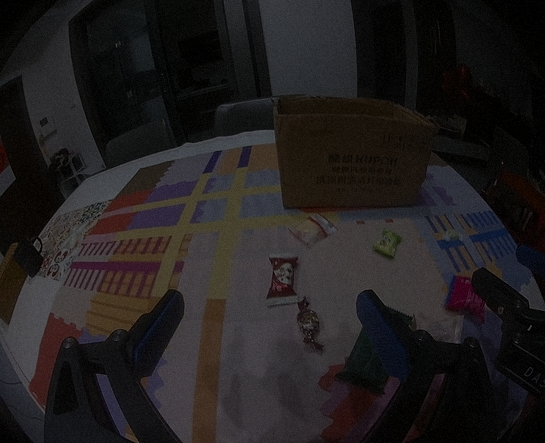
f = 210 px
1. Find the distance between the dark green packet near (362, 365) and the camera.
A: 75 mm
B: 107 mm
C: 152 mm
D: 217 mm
C
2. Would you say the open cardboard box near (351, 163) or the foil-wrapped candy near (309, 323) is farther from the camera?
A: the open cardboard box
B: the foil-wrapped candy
A
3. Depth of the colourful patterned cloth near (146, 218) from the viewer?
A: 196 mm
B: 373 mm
B
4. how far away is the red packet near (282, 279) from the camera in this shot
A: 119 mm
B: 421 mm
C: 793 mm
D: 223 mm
D
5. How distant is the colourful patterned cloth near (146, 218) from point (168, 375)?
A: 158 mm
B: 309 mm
B
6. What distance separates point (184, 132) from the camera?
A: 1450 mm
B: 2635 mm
A
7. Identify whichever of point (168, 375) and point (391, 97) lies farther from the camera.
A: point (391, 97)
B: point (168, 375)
A
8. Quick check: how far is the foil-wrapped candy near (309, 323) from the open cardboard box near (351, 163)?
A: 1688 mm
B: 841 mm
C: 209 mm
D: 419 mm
C
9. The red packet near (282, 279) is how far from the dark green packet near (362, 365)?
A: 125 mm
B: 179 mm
A
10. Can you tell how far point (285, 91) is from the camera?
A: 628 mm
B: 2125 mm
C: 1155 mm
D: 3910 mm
C
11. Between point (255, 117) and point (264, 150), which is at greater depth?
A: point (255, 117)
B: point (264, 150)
A
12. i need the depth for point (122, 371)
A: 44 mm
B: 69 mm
A
